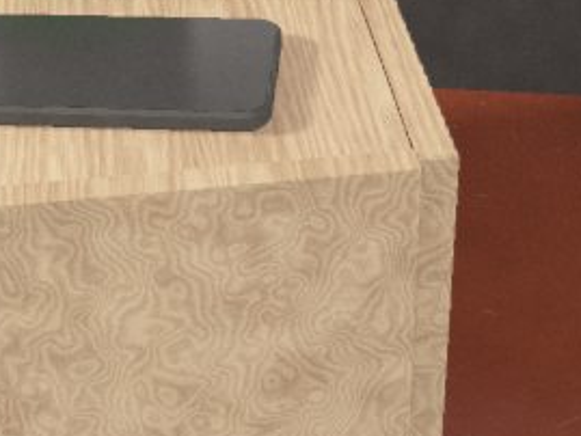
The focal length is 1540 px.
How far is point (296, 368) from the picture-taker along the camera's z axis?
560mm

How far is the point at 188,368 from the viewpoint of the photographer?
0.553 meters

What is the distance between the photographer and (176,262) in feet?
1.718

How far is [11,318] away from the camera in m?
0.528
